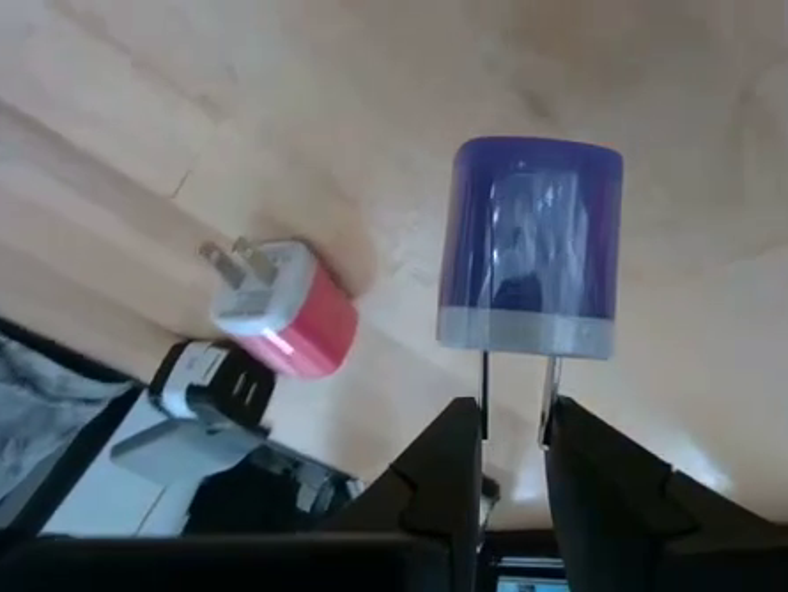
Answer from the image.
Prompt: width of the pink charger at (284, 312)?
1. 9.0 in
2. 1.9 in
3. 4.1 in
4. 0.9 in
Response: 2. 1.9 in

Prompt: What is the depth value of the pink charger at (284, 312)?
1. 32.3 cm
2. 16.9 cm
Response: 2. 16.9 cm

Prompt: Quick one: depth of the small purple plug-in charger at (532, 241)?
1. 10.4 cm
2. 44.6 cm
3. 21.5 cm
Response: 1. 10.4 cm

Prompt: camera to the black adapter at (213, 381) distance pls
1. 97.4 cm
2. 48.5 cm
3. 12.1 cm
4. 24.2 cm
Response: 4. 24.2 cm

